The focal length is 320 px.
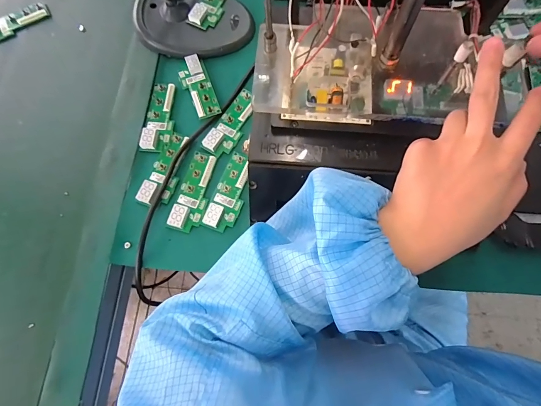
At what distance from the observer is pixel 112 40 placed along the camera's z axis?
0.466 metres

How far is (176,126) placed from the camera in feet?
1.380

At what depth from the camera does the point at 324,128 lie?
1.022 feet

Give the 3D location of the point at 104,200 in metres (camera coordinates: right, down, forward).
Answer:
(-0.200, -0.004, 0.397)

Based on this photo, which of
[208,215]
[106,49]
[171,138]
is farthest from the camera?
[106,49]

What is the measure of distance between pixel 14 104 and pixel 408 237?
521 mm

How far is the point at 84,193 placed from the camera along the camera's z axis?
1.330 ft

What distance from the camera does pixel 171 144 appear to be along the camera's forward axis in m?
0.411

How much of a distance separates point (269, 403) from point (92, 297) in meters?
0.241

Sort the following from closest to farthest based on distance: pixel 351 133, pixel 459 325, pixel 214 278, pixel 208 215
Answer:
pixel 214 278 < pixel 351 133 < pixel 208 215 < pixel 459 325

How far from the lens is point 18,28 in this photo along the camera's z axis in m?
0.487

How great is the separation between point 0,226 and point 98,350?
18.9 centimetres

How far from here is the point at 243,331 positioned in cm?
24.7

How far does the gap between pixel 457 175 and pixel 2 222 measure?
0.484 meters

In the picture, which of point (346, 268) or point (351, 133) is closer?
point (346, 268)

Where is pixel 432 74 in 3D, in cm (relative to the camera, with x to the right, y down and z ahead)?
(15.7, -12.4, 29.2)

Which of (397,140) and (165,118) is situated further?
(165,118)

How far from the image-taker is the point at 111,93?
0.438 metres

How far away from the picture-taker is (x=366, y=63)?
31.1 cm

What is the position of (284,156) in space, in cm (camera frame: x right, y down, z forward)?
(1.5, -4.7, 31.3)

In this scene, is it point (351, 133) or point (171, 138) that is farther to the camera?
point (171, 138)

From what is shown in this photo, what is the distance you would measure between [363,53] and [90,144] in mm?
349

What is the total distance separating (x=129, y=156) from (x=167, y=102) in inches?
3.46
